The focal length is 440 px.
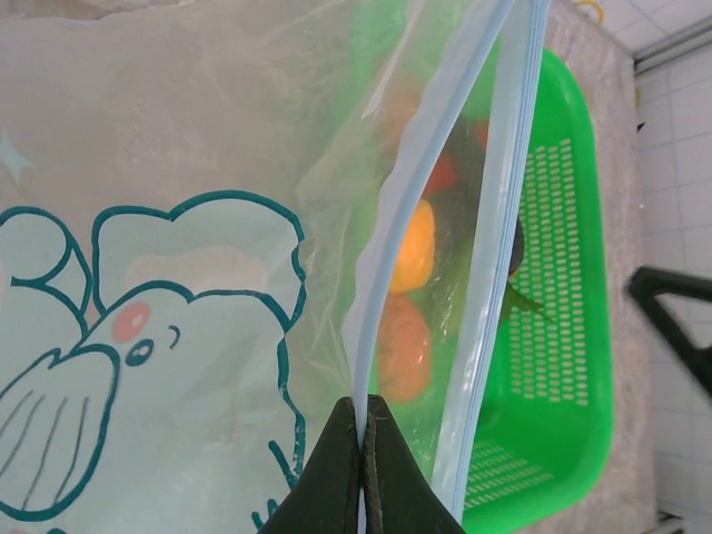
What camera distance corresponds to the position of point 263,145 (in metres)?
0.33

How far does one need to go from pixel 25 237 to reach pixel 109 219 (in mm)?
44

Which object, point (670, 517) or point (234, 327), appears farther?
point (670, 517)

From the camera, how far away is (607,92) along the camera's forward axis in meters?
0.64

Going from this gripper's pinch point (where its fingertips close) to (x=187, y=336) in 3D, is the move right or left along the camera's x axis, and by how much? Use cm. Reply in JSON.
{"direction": "left", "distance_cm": 10.8}

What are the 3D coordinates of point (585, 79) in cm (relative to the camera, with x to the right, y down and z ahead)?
(32.4, -26.6, 60.5)

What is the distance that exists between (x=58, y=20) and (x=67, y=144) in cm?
7.6

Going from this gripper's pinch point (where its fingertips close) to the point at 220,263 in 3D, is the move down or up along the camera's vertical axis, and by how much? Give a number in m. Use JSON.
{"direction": "up", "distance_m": 0.037}

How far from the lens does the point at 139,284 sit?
26.8cm

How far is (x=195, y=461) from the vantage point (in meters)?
0.27

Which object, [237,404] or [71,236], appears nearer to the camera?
[71,236]

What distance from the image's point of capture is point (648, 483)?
59.1 centimetres

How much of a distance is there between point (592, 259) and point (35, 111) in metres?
0.43

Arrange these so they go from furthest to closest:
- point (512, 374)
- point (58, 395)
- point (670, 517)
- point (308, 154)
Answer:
point (670, 517), point (512, 374), point (308, 154), point (58, 395)

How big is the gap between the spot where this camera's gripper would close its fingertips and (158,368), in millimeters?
211

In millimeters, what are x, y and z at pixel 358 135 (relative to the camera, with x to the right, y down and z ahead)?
(3, -106, 346)

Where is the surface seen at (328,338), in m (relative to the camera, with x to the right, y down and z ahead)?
(-0.019, 0.050, 0.313)

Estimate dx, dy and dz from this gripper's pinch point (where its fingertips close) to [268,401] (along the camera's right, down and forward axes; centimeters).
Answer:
(-6.0, 5.6, 19.9)

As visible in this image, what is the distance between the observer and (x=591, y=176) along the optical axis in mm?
394

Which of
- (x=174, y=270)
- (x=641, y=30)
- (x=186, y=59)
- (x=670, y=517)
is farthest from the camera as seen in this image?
(x=641, y=30)

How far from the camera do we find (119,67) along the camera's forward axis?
27.7 centimetres

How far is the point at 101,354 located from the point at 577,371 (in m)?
0.37

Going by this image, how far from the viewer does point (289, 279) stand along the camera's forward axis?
0.31 meters

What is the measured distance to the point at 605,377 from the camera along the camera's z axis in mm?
373

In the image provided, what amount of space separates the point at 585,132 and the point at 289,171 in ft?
0.90

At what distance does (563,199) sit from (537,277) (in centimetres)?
7.7

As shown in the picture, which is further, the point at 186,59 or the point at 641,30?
the point at 641,30
